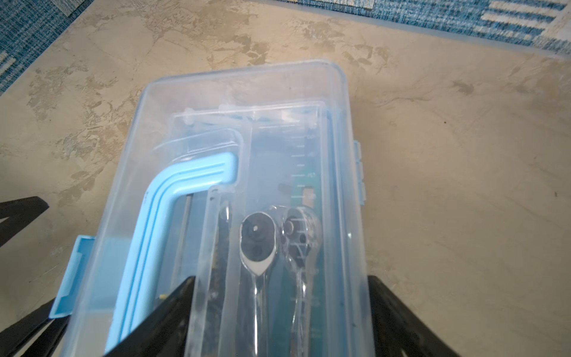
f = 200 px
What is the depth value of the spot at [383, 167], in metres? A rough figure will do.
It's about 0.22 metres away.
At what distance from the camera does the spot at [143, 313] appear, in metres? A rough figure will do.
Somewhere near 0.10 metres.
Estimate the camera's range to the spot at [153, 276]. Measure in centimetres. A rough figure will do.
Approximately 10 centimetres.
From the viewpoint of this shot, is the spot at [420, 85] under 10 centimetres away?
no
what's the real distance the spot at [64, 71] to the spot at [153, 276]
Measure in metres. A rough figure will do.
The distance is about 0.51 metres.
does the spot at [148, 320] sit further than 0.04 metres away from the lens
yes
